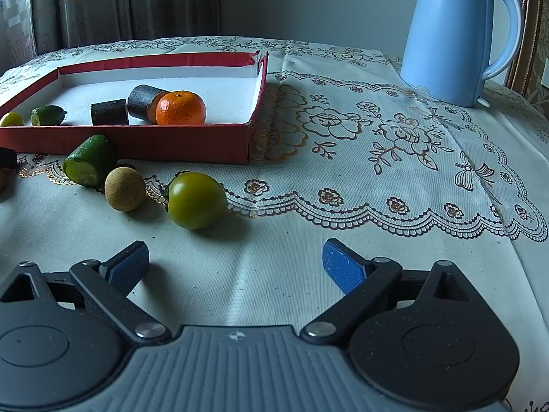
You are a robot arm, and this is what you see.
gripper opening for the green tomato at (196, 201) = 3.4 cm
deeper of the green tomato at (196, 201) and the blue kettle at (451, 31) = the blue kettle
distance camera to the box at (229, 80) = 34.9 cm
